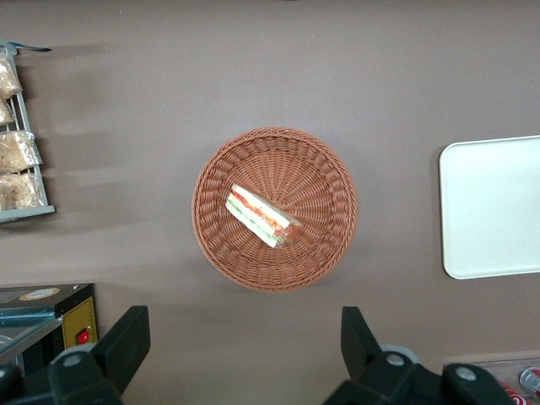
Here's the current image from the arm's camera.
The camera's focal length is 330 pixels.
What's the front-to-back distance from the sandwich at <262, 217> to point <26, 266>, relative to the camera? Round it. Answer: 5 in.
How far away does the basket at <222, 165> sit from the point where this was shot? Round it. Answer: 23 in.
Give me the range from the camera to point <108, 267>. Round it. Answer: 25 in.
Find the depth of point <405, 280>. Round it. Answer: 25 in.
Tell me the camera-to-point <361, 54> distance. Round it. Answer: 24 in.
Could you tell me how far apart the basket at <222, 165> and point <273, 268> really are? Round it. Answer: 8 in.
